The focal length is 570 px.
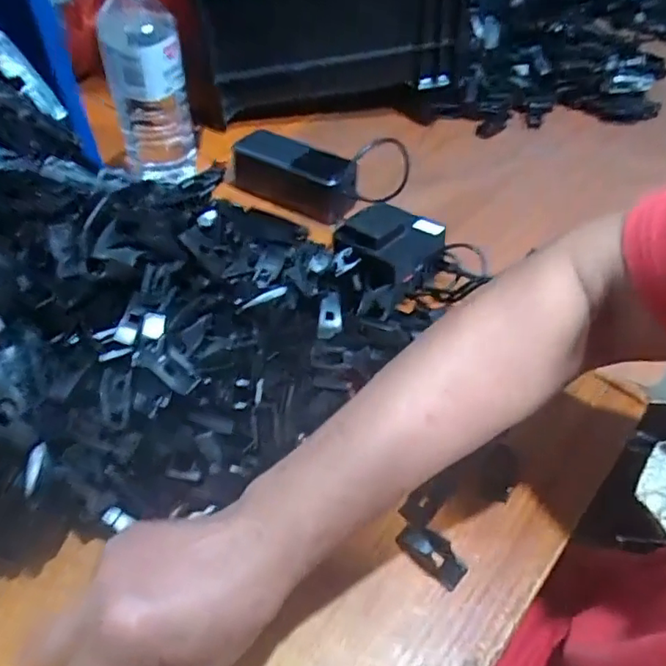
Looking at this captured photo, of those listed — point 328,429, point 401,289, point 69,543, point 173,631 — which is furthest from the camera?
point 401,289

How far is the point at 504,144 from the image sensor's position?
0.736 m

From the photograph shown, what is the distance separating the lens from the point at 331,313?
45.1cm

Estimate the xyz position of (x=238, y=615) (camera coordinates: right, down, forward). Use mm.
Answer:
(-43, 128, 260)

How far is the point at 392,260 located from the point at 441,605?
0.869ft

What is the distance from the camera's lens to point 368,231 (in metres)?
0.489

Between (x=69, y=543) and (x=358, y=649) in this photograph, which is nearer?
(x=358, y=649)

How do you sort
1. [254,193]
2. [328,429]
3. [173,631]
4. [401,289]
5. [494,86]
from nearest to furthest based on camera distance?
[173,631], [328,429], [401,289], [254,193], [494,86]

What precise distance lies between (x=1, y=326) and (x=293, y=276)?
0.200m

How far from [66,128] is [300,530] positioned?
0.409 meters

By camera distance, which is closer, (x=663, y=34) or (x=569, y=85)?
(x=569, y=85)

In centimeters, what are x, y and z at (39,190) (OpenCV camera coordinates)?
(-21.6, -10.5, 42.0)

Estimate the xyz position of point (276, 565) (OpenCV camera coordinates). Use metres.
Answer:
(-0.027, 0.110, 0.270)

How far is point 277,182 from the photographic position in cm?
58.7

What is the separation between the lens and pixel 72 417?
0.356m

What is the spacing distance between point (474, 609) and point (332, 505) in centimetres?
12.3

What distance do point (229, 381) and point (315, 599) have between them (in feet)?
0.496

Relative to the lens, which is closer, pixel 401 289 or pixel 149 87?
pixel 401 289

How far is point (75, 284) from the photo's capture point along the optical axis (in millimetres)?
371

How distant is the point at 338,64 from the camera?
70.7 centimetres

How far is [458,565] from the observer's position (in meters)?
0.344

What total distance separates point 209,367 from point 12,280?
137mm

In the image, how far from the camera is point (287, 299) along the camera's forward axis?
42.3cm
